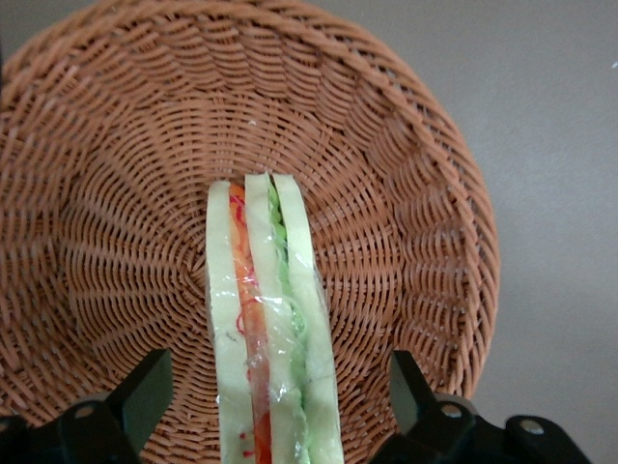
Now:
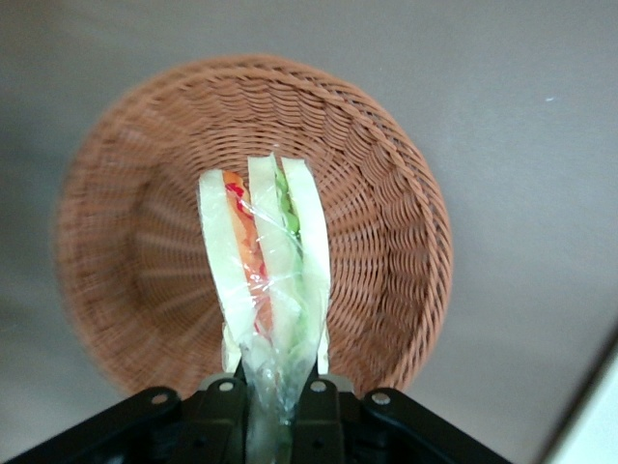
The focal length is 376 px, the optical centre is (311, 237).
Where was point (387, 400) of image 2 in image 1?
on the gripper
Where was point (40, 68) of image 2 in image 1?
out of view
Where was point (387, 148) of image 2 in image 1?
[409, 118]
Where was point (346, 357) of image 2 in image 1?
[347, 403]
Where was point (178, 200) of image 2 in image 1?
[118, 197]
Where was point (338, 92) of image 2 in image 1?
[338, 38]
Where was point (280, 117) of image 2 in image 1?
[258, 83]
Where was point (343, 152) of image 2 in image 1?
[343, 132]
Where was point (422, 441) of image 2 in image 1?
on the gripper
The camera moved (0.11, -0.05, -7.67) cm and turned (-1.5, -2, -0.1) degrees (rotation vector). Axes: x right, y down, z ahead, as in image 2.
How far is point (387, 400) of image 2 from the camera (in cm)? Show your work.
In image 1: it moves with the camera, so can't triangulate
Depth ≈ 10.6 cm
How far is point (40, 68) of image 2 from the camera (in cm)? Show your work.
In image 1: out of view, so can't triangulate
Depth ≈ 31.0 cm
